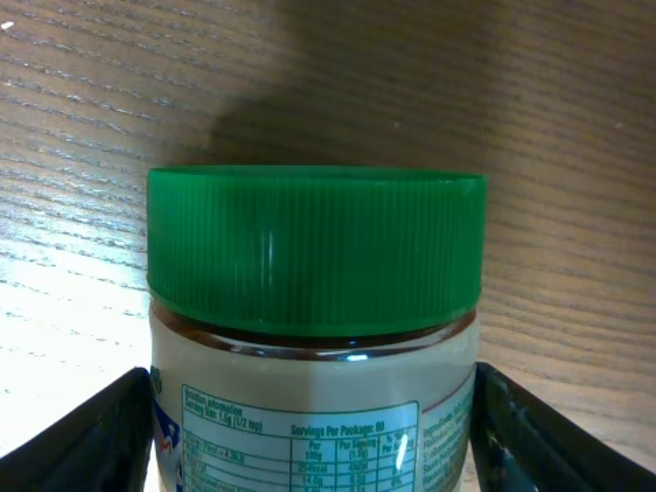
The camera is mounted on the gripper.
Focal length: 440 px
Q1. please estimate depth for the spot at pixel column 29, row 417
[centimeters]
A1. 11.8 centimeters from the camera.

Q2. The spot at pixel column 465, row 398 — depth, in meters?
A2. About 0.084 meters.

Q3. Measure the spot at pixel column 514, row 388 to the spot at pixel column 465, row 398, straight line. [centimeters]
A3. ~0.9 centimeters

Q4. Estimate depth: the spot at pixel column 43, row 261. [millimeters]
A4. About 112 millimeters from the camera.

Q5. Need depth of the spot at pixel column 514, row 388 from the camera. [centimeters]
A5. I'd estimate 8.0 centimeters.

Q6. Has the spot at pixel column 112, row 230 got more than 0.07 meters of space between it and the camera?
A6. Yep

